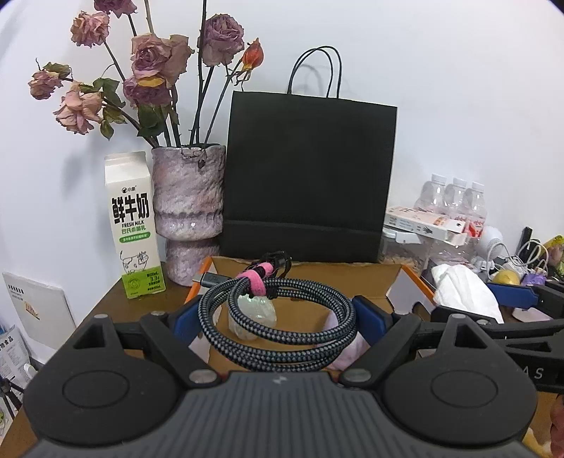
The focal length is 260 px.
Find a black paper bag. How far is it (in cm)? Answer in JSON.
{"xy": [310, 176], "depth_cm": 38.3}
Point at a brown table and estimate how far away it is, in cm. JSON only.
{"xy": [106, 307], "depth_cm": 35.4}
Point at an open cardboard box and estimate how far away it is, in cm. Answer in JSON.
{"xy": [395, 278], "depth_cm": 42.7}
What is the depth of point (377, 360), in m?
0.066
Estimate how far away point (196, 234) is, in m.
0.395
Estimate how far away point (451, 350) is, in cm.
6.2
